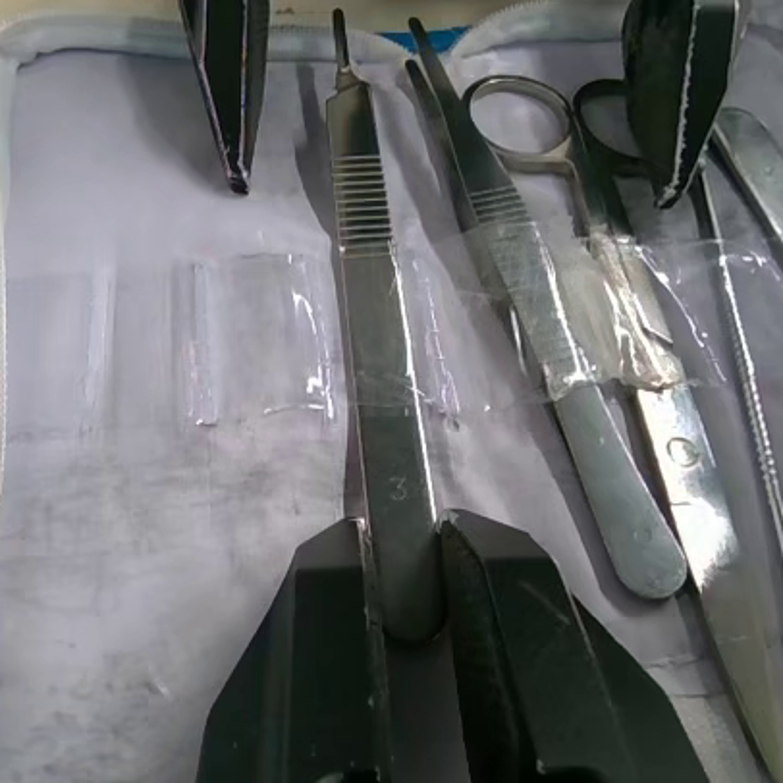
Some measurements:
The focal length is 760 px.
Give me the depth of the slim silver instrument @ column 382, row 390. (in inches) 4.6
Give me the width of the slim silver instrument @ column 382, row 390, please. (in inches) 0.4
